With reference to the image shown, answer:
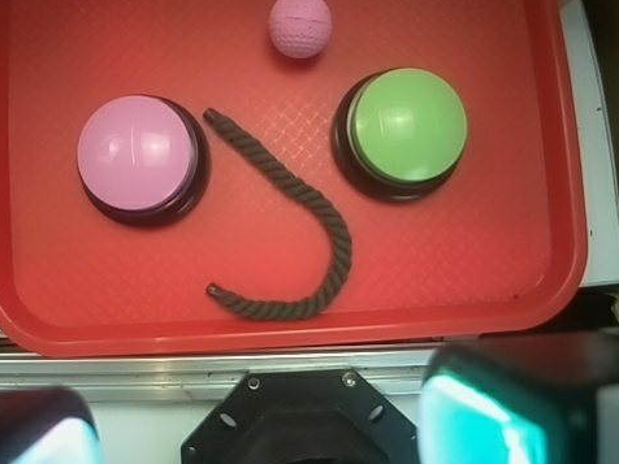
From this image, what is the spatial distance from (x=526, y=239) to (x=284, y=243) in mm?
175

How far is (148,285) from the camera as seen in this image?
0.291m

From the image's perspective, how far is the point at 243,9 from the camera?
315 millimetres

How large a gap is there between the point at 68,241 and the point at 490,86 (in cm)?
32.5

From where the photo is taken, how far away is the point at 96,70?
0.985ft

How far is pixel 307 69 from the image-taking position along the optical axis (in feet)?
1.032

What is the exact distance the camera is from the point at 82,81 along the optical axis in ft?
0.980

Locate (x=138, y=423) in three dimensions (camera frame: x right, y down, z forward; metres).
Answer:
(-0.122, 0.137, 0.287)

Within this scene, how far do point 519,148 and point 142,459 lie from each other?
355 mm

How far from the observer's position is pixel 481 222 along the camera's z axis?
0.317 meters

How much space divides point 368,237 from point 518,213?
0.364 ft

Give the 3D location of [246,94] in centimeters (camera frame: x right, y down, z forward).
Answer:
(-4.5, -9.9, 30.9)

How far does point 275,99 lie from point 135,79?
0.102 m

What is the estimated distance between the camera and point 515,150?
1.063 feet

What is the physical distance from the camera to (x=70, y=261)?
286 mm

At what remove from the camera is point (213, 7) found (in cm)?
31.3

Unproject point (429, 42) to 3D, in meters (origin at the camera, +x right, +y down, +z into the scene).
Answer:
(0.088, -0.139, 0.325)
